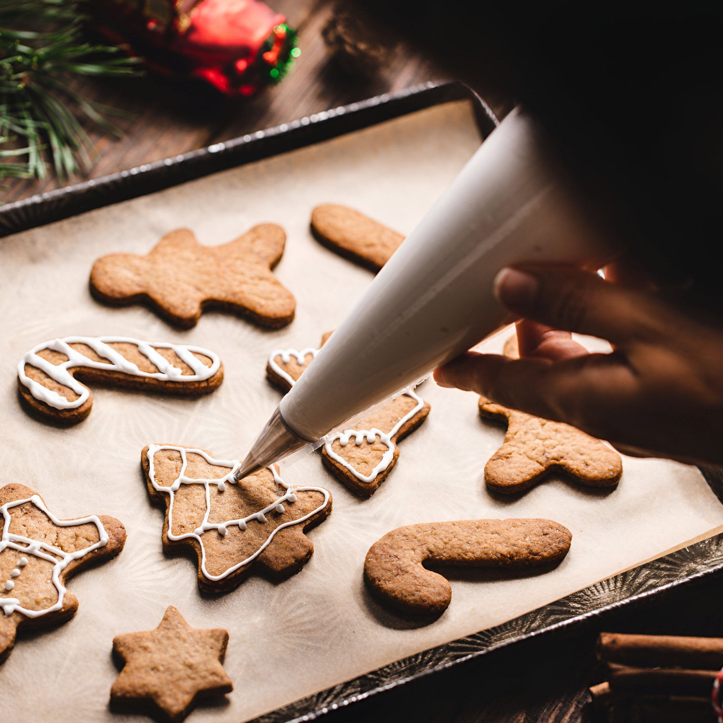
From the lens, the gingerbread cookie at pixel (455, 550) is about 40.7 cm away.
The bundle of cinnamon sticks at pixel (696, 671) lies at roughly 37.6 cm from the camera.
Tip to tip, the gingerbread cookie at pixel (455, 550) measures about 8.6 cm.
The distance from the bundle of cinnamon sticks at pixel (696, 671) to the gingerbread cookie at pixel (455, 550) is 10.4 cm.
